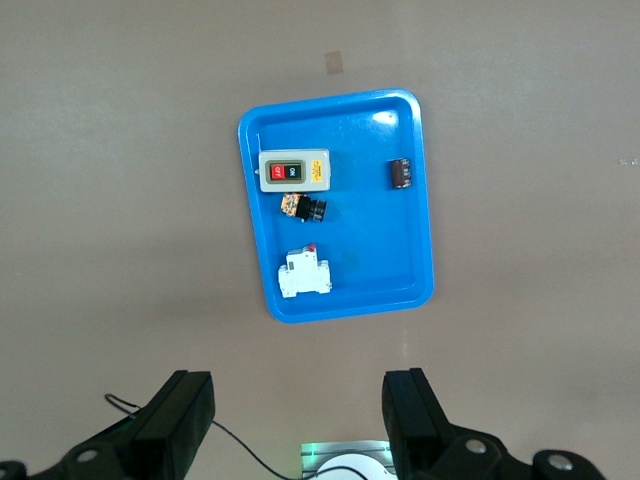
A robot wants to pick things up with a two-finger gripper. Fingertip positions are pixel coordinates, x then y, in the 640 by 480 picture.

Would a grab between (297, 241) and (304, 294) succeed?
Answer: Yes

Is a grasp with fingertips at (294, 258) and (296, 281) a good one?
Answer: No

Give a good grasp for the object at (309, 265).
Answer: [[276, 271], [332, 264]]

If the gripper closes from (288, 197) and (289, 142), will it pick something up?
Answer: Yes

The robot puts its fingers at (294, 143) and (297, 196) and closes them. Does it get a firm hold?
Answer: Yes

